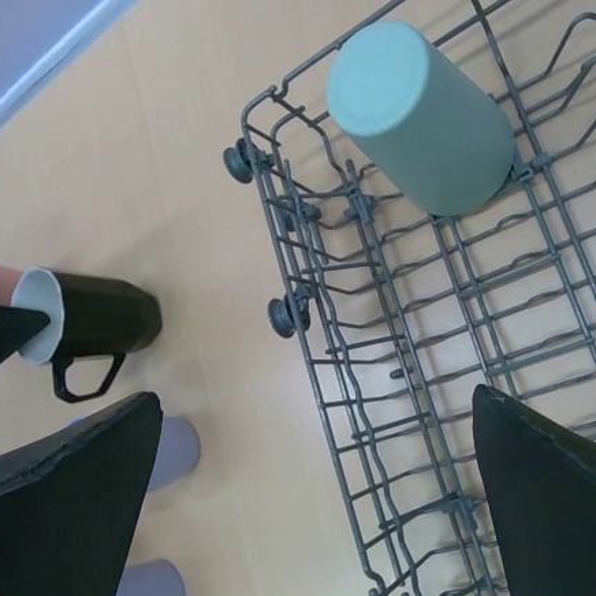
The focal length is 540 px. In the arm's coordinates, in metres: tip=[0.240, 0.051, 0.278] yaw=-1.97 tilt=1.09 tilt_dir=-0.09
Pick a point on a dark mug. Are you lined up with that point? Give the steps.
Dark mug: pixel (101, 315)
Where the gripper would land, going straight down: (518, 398)
Offset right in the image ~ -0.328 m
Offset up in the image ~ 0.076 m
Image right, in the arm's axes = (cos(yaw), sin(yaw)) = (cos(-1.97), sin(-1.97)) = (-0.389, -0.921)
Image up, in the arm's axes = (-sin(yaw), cos(yaw)) = (0.921, -0.389)
Move = offset right * image right + offset up * image up = -0.328 * (-0.389, -0.921) + 0.076 * (0.921, -0.389) = (0.198, 0.273) m
Goal = tip + move = (0.240, 0.051) + (0.198, 0.273) = (0.438, 0.324) m
Length of the move = sqrt(0.198**2 + 0.273**2) = 0.337 m
Lined up (within 0.02 m)? 0.337 >= 0.02, so no
